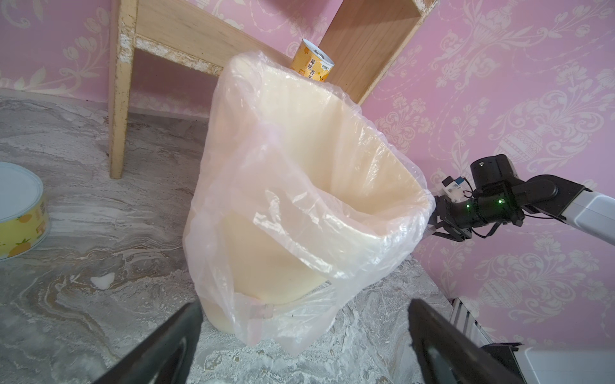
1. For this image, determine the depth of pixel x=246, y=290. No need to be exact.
17 centimetres from the camera.
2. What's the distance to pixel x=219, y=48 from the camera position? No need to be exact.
32 centimetres.
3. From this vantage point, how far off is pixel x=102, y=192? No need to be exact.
That's 31 centimetres.
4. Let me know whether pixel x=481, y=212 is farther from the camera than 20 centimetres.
Yes.
